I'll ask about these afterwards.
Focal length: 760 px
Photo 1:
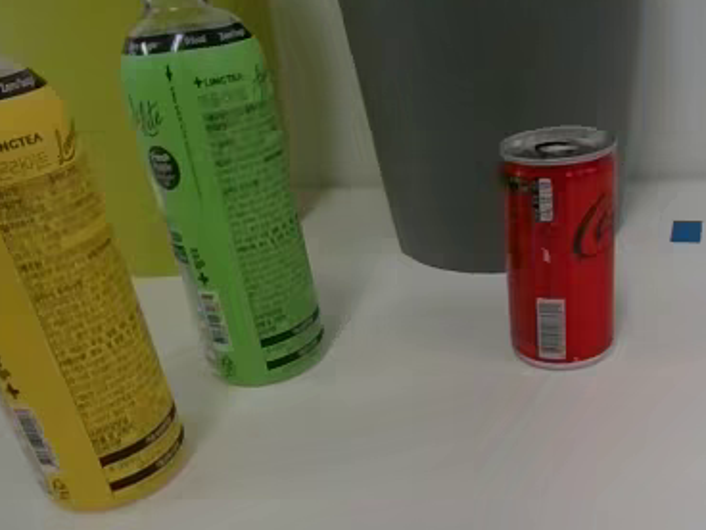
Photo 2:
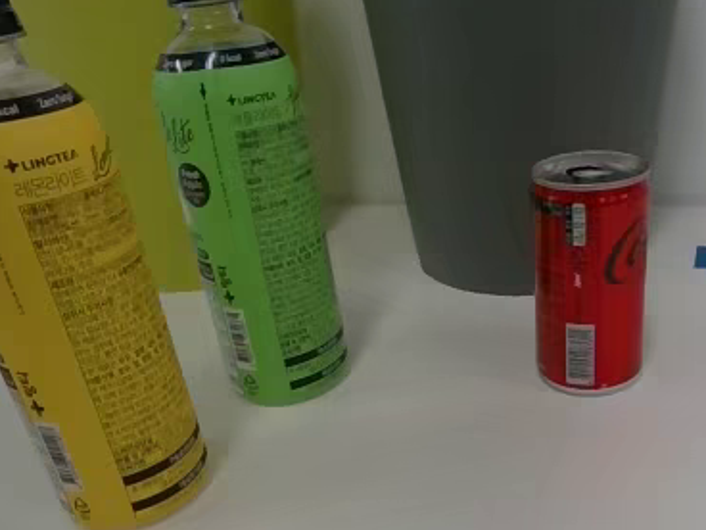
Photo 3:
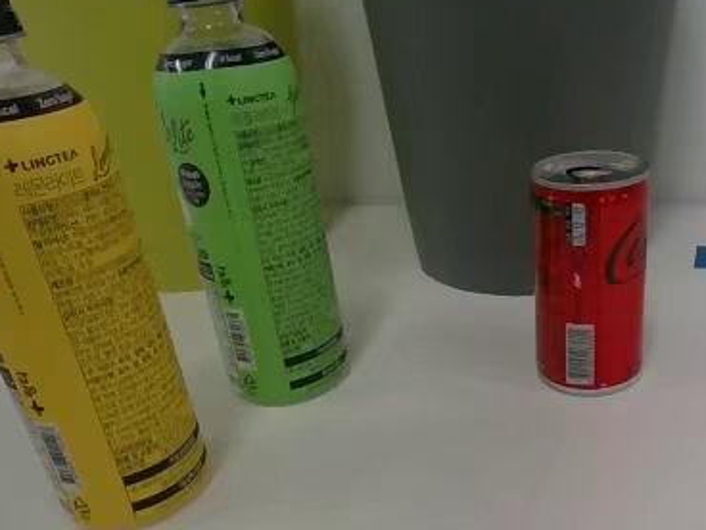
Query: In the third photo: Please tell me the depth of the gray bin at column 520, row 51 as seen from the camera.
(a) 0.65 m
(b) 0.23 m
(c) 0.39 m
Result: c
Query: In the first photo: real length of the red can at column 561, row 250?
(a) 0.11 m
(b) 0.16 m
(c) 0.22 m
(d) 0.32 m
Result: a
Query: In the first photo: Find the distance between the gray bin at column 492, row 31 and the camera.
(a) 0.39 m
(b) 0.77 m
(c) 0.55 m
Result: a
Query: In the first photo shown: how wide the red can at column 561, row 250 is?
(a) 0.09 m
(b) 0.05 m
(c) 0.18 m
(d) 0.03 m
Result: b
